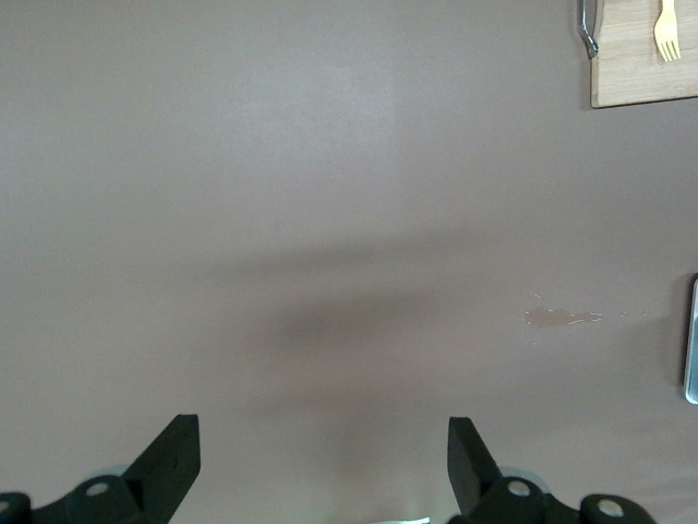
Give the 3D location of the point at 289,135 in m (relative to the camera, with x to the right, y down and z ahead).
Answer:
(-0.079, -0.163, 0.528)

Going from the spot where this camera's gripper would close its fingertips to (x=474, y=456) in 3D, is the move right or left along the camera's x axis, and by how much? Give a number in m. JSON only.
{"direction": "right", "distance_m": 0.046}

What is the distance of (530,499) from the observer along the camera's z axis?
10.0 cm

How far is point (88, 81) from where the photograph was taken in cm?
50.4

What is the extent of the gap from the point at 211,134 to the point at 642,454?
79.5cm

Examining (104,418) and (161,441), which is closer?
(161,441)

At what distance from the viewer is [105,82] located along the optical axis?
19.87 inches

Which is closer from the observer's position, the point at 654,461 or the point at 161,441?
the point at 161,441

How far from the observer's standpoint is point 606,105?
0.527m

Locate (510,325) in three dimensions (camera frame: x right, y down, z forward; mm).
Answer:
(226, 84, 600)

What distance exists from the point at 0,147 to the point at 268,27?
0.362m

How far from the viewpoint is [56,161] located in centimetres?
52.4

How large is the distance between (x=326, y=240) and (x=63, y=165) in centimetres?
34.3

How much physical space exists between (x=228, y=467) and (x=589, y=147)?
683 millimetres

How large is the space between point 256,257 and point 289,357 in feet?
0.495

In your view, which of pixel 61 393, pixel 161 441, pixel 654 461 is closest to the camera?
pixel 161 441

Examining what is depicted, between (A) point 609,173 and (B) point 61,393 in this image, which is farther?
(B) point 61,393

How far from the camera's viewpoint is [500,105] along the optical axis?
528 mm

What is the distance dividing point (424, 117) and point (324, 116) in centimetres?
12.5

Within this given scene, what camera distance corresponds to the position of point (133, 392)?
23.75 inches

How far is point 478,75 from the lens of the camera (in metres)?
0.518

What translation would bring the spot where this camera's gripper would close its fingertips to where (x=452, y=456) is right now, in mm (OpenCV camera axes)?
(45, 3, -20)

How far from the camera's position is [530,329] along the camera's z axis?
1.978ft

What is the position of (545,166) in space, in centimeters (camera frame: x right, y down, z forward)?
(25.2, -13.1, 54.8)

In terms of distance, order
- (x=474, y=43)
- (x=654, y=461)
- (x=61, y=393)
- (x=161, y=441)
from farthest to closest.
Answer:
1. (x=654, y=461)
2. (x=61, y=393)
3. (x=474, y=43)
4. (x=161, y=441)

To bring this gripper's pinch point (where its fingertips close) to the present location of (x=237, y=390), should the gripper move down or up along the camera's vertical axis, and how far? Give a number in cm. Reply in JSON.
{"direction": "down", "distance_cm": 11.6}

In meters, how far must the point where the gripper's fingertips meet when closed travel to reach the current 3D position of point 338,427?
0.497
